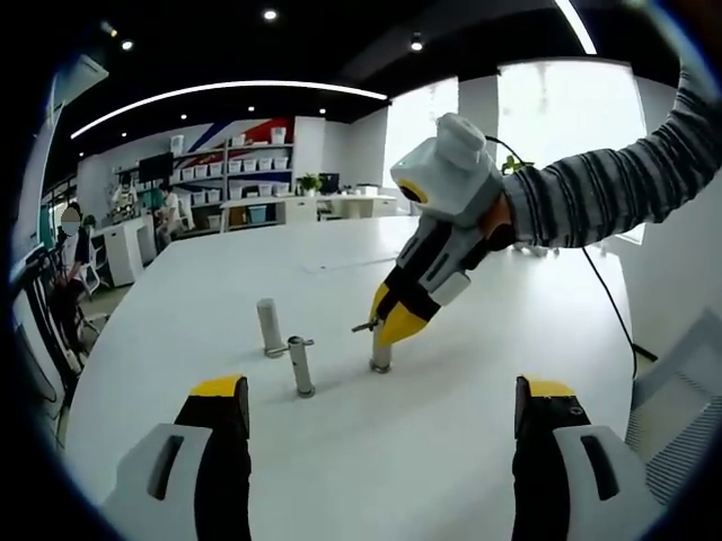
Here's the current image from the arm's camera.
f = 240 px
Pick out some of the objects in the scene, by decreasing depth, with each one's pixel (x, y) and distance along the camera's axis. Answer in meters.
white storage bin: [279, 162]; 4.413 m
white storage bin: [278, 134]; 4.290 m
blue storage bin: [257, 214]; 4.081 m
white storage bin: [213, 221]; 3.912 m
white storage bin: [213, 195]; 3.884 m
white storage bin: [197, 198]; 3.704 m
green potted plant: [309, 184]; 3.146 m

